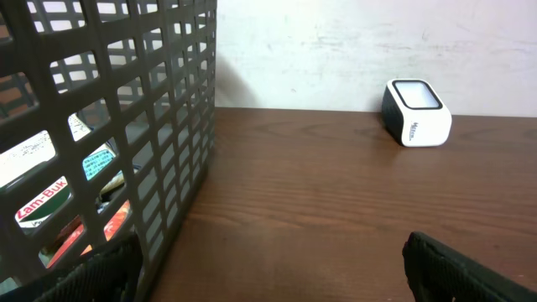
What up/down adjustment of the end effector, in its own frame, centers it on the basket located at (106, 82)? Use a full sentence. In the tool frame, the up-or-down offset from the tool line to the basket is 4 centimetres up.
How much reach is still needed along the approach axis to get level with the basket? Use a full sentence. The forward distance from the fingertips along the approach axis to the basket is 7 centimetres.
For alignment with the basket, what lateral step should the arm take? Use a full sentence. Compared with the fingertips, the basket sits off to the side by 8 centimetres left.
